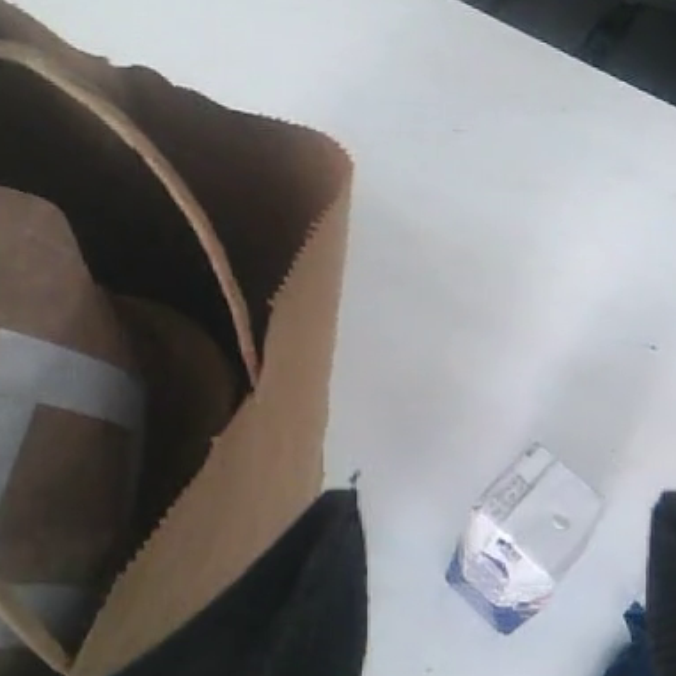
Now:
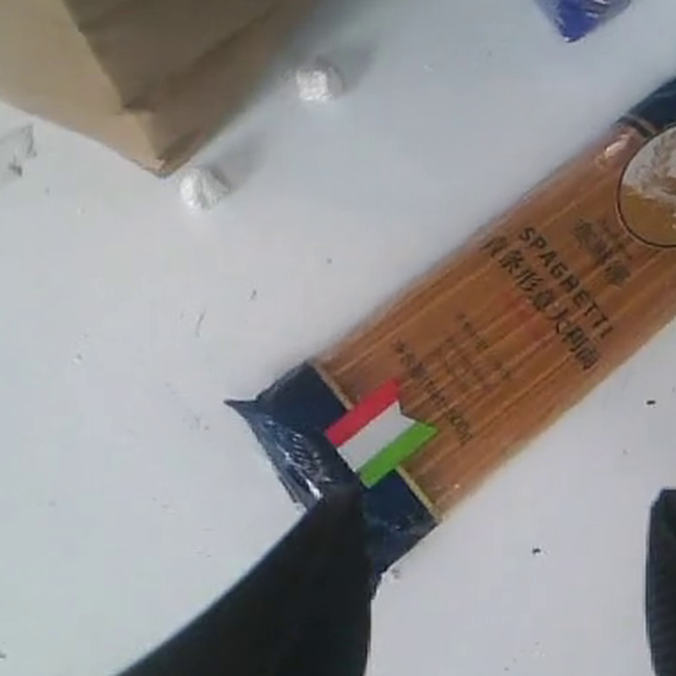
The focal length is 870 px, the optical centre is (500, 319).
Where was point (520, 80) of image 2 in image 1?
out of view
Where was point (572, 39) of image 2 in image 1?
[507, 633]
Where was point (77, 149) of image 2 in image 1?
out of view
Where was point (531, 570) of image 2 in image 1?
out of view
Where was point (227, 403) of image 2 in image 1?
out of view
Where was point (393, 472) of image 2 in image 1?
out of view
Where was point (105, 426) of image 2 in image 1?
out of view
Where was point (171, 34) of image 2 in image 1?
out of view
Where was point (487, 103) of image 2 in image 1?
out of view
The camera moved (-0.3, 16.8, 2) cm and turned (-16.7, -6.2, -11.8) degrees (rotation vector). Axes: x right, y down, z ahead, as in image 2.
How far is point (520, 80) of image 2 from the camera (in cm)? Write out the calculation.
Same point in image 1: out of view, so can't triangulate
Depth ≈ 43.2 cm
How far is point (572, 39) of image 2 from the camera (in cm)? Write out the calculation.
Same point in image 1: (507, 633)
Lens distortion: small
With the camera's turn undone = (507, 633) rotated by (16.7, 6.2, 11.8) degrees = (563, 373)
Disparity in y = 373 - 39 = 334 px
Pixels from centre = 373 - 319 = 54 px
Depth = (focal length × move down - pixels from centre × move ahead) / disparity = (870 × 16.8 - 54 × 2) / 334 = (14616 - 108) / 334 = 14508 / 334 = 43.4 cm
